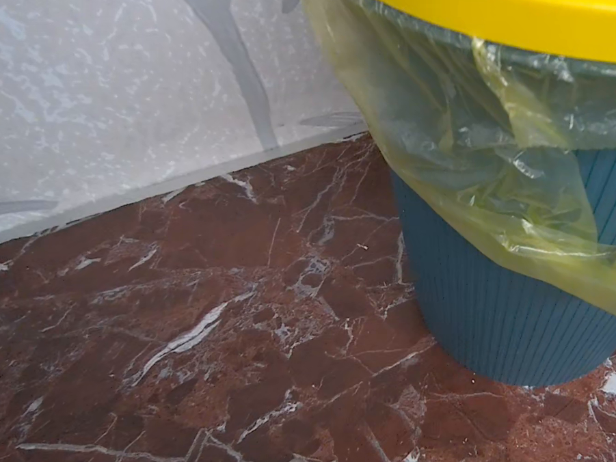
depth order point (25, 14) vs point (606, 118) - farther ... point (25, 14)
point (366, 417) vs point (476, 34) nearer ... point (476, 34)
point (251, 115) distance from viewpoint (m) ... 0.578
